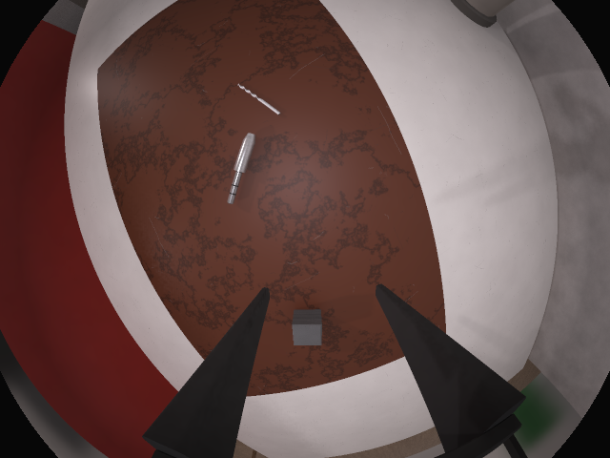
Is the gap between the camera and the plug seen at (241, 164) smaller than 3.2 inches?
=> Nope.
Find the distance between the spot at (277, 387) and the camera. Round it.
=> 9 inches.
Estimate the real-world distance between the spot at (460, 247) and the spot at (225, 218). Round it.
=> 10 inches.
Let me know the depth of the cube seen at (307, 327). Round it.
=> 7 inches.
How far back from the lens is the spot at (450, 301)? Round it.
=> 8 inches.
Looking at this photo, what's the depth of the spot at (194, 168)? Round it.
=> 7 inches.
